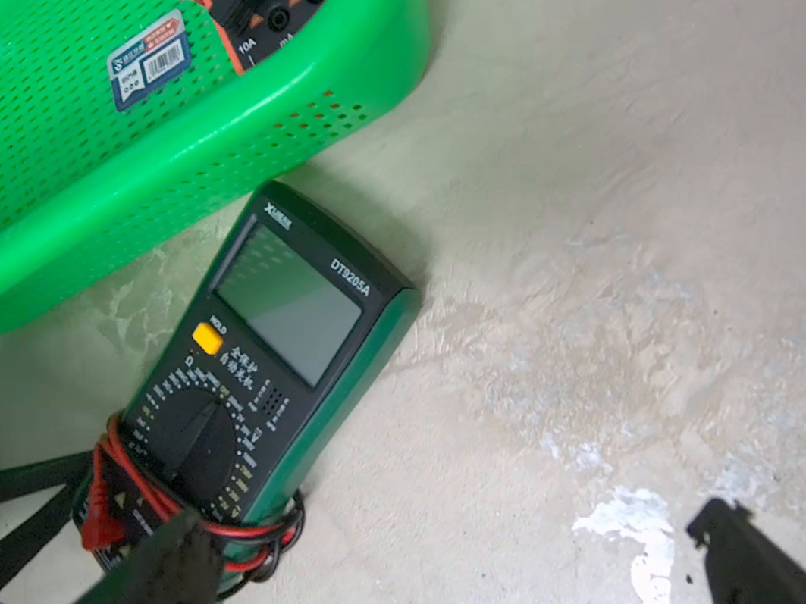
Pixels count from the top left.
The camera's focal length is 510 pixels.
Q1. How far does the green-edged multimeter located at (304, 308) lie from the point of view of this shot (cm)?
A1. 20.3 cm

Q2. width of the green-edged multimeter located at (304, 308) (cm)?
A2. 8.3 cm

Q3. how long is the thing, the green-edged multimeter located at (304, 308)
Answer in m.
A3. 0.125 m

